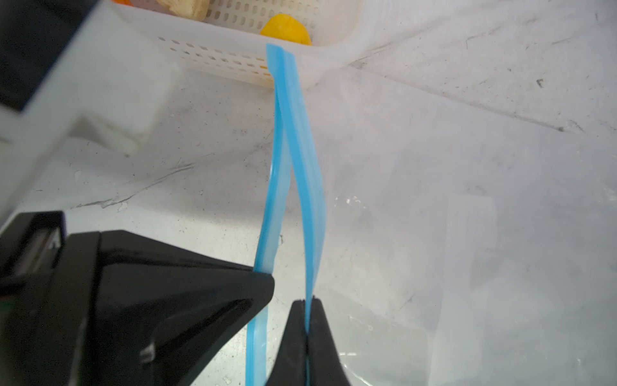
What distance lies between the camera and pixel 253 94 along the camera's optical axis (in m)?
0.234

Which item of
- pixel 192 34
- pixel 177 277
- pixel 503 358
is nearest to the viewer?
pixel 177 277

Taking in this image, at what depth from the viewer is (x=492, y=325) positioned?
21.3 cm

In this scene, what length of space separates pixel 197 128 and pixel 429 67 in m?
0.266

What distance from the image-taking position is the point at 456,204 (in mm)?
228

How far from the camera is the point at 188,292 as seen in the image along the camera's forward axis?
8.1 cm

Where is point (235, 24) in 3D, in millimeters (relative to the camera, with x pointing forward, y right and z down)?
(238, -76, -168)

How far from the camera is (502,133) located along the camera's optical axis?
0.790 feet

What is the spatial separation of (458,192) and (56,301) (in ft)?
0.946

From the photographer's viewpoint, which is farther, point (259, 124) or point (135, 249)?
point (259, 124)

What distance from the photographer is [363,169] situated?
8.99 inches

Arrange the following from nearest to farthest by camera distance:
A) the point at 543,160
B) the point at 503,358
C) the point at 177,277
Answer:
the point at 177,277 → the point at 503,358 → the point at 543,160

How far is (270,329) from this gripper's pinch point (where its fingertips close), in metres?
0.136

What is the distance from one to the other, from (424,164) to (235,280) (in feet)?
0.712

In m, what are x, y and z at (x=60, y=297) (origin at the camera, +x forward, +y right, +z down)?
(0.060, -0.068, 0.029)

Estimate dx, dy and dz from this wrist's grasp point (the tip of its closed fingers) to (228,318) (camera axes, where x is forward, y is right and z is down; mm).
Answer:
(14, -37, 11)

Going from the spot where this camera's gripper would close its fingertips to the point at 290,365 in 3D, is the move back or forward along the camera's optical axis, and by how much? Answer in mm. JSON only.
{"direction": "back", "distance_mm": 33}

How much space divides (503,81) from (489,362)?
0.917 ft

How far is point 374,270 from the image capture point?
0.215m

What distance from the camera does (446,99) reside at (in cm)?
24.3

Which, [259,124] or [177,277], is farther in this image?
[259,124]

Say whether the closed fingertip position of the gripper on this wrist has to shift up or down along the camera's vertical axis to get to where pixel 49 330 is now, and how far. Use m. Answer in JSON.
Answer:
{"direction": "up", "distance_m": 0.018}

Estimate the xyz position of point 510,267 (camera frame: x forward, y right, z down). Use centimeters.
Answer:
(22.2, 21.1, 7.7)

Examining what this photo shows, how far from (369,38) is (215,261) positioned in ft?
0.480

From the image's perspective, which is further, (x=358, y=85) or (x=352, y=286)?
(x=358, y=85)

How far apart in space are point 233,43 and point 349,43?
0.069m

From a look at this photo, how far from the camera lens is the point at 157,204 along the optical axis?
216mm
